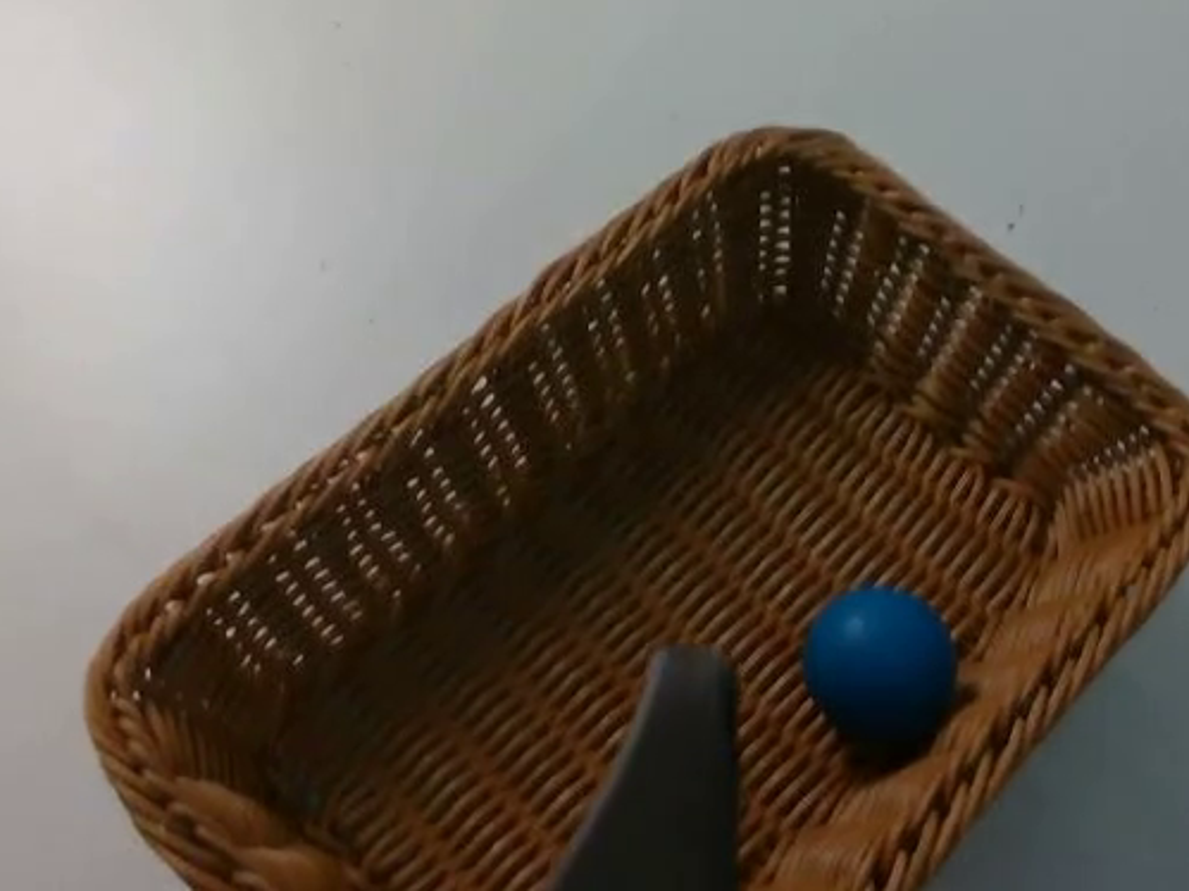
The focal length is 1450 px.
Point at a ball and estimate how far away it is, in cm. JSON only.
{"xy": [882, 663], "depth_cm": 41.6}
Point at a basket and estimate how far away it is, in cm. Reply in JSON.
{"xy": [670, 537], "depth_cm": 48.1}
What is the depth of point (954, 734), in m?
0.40
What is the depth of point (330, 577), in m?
0.44
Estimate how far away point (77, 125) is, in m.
0.57
